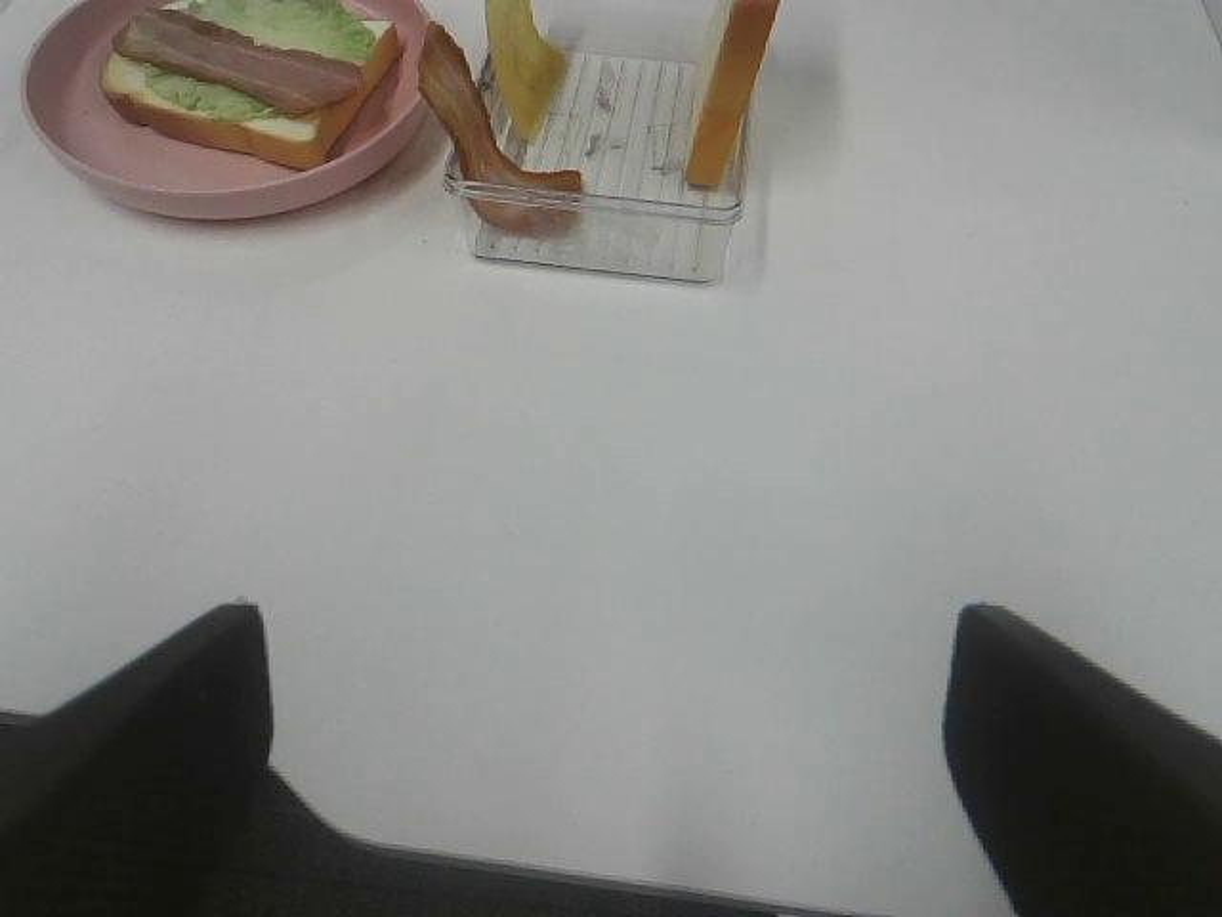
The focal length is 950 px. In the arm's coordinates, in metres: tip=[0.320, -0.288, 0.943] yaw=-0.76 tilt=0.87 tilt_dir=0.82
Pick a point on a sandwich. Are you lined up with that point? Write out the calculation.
Sandwich: pixel (260, 77)
Spot straight below the gripper: (610, 845)
Error right in the image ≈ -0.167 m
Error up in the image ≈ 0.347 m
Image right, in the arm's axes = (cos(yaw), sin(yaw)) = (cos(-0.76), sin(-0.76)) = (0.725, -0.689)
Image up, in the arm's axes = (-sin(yaw), cos(yaw)) = (0.689, 0.725)
Move = error right × image right + error up × image up = -0.167 × (0.725, -0.689) + 0.347 × (0.689, 0.725) = (0.118, 0.367) m
Target = tip + move = (0.320, -0.288) + (0.118, 0.367) = (0.438, 0.079) m
Distance to move = √(0.118² + 0.367²) = 0.386 m
Lined up (within 0.02 m)? 0.386 ≥ 0.02, so no
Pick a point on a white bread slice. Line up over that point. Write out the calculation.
White bread slice: pixel (298, 142)
Spot straight below the gripper: (610, 845)
Error right in the image ≈ -0.146 m
Error up in the image ≈ 0.310 m
Image right, in the arm's axes = (cos(yaw), sin(yaw)) = (cos(-0.76), sin(-0.76)) = (0.725, -0.689)
Image up, in the arm's axes = (-sin(yaw), cos(yaw)) = (0.689, 0.725)
Move = error right × image right + error up × image up = -0.146 × (0.725, -0.689) + 0.310 × (0.689, 0.725) = (0.108, 0.325) m
Target = tip + move = (0.320, -0.288) + (0.108, 0.325) = (0.428, 0.037) m
Distance to move = √(0.108² + 0.325²) = 0.342 m
Lined up before moving (within 0.02 m)? 0.342 ≥ 0.02, so no
